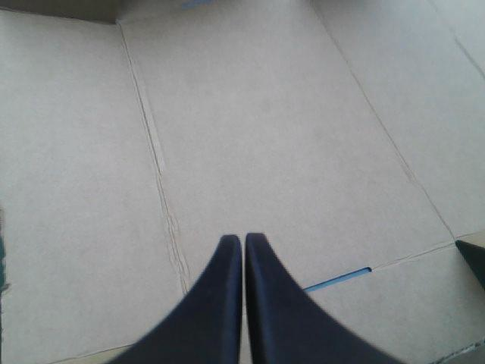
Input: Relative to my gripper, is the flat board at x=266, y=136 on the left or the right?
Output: Right, no doubt.
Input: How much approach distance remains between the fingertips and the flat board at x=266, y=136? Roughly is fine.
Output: Estimated 20 centimetres.
